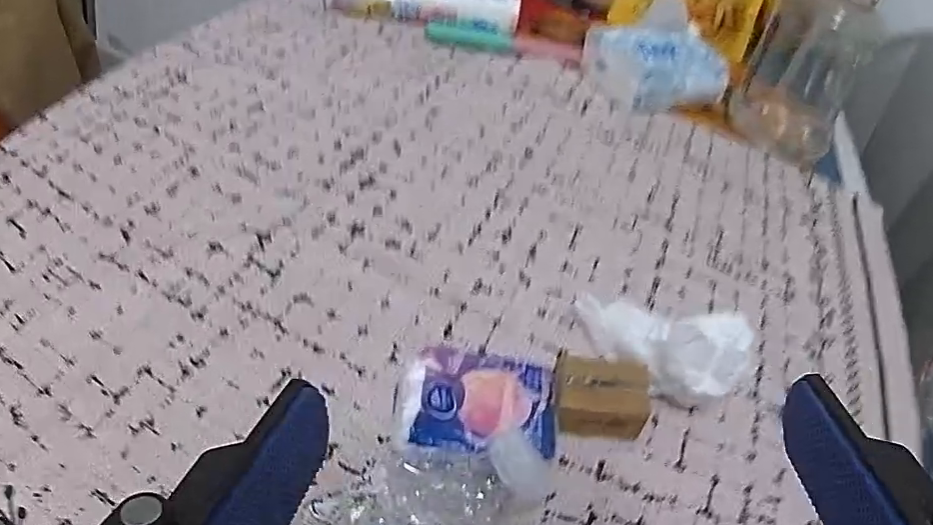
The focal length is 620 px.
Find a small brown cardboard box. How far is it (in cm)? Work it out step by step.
Location: (603, 397)
Edge pixels: (599, 438), (605, 357)
Size in pixels = sqrt((605 - 599)^2 + (438 - 357)^2) = 81 px
Actual size: about 4.1 cm
Depth = focal length * actual size / size in pixels = 620 * 4.1 / 81 = 31.4 cm
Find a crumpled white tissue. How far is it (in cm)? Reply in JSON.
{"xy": [678, 342], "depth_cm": 29.1}
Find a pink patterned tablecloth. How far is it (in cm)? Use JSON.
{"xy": [254, 195], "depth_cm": 35.7}
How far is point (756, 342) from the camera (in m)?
0.39
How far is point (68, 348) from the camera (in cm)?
23.5
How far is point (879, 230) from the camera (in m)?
0.55
